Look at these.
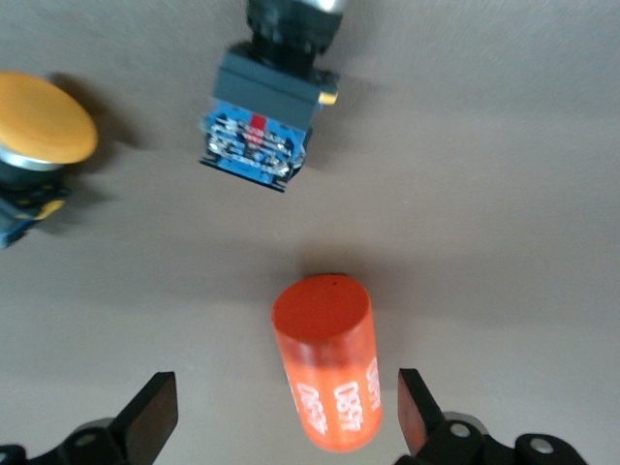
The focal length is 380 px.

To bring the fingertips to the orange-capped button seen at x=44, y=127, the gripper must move 3.5 inches to the left, 4.1 inches up and 0.8 inches back.
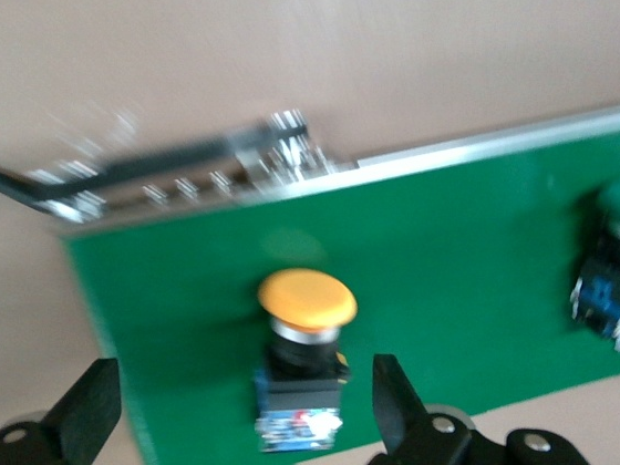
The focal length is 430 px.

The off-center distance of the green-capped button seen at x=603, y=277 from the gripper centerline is 6.9 inches to the right.
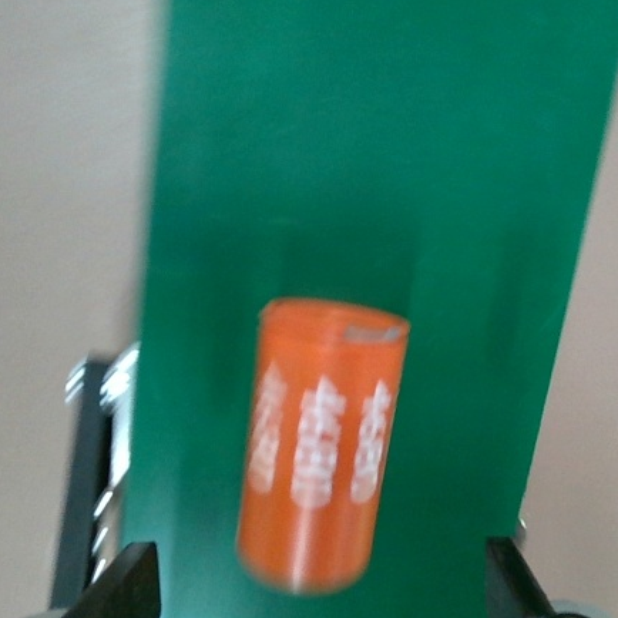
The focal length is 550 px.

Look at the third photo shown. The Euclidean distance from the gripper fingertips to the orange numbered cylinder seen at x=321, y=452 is 1.2 inches.
